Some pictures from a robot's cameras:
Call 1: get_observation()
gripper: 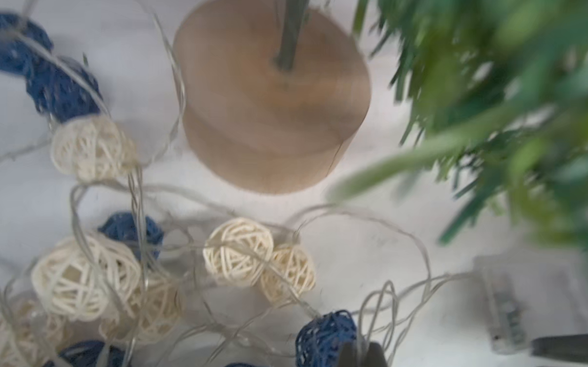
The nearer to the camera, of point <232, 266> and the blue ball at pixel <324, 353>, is the blue ball at pixel <324, 353>.
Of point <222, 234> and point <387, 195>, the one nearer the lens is point <222, 234>.
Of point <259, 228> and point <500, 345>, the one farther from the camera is point <500, 345>.
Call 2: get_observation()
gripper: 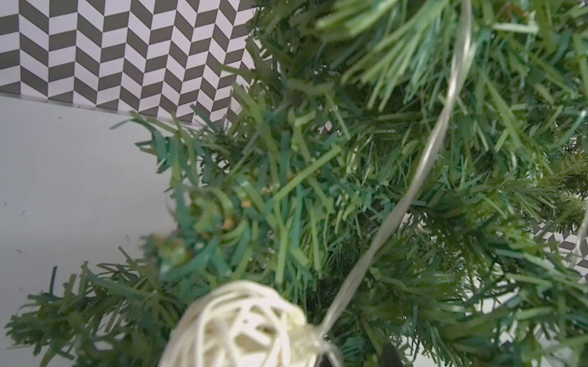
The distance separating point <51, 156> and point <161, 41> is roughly one hundred ninety-two millimetres.
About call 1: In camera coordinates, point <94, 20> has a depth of two hundred twenty-seven millimetres.
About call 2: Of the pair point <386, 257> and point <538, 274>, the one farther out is point <386, 257>.
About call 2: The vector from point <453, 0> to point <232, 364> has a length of ninety-four millimetres.
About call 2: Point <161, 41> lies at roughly four hundred sixty-seven millimetres from the camera.
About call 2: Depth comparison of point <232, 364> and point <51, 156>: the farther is point <51, 156>.
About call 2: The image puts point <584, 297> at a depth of ninety-three millimetres.
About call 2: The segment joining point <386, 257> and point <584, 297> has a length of sixty-three millimetres.
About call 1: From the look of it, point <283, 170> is one hundred eighty-two millimetres from the camera.
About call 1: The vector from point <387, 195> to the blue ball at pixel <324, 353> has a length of one hundred twenty-six millimetres.
